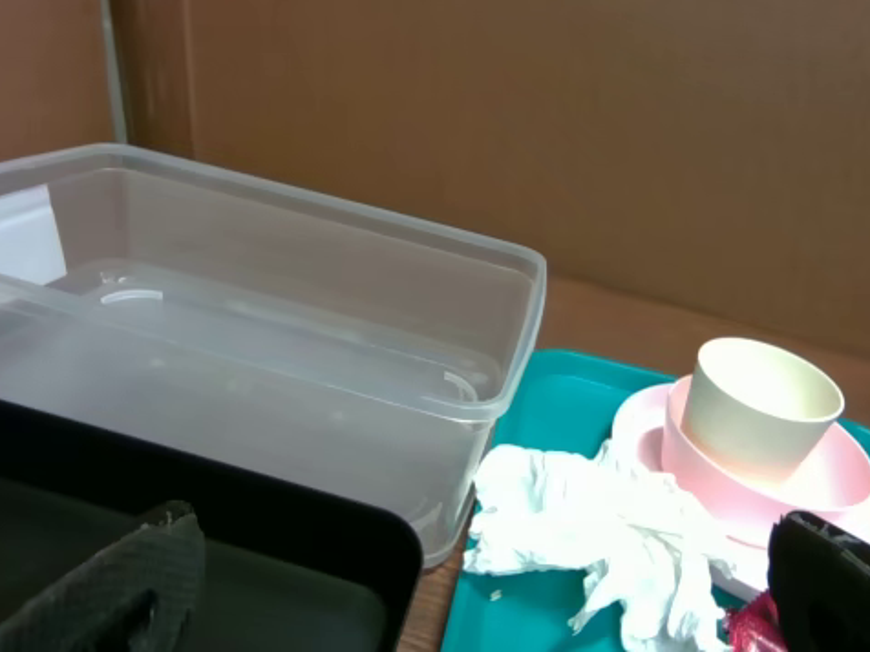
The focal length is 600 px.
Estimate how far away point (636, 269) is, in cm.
60.9
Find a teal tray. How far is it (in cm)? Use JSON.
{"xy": [574, 389], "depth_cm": 44.1}
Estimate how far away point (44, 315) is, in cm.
27.1
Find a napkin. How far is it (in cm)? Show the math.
Position in the image: (594, 515)
Edges: (469, 529), (731, 558)
Size in the image = √((731 - 469)² + (558 - 529)²) = 264 px
Physical size ≈ 12.7 cm
Depth = focal length × physical size / size in the image = 600 × 12.7 / 264 = 28.9 cm
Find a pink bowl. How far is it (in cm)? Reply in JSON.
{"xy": [827, 488], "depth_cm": 31.8}
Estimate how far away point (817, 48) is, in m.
0.486
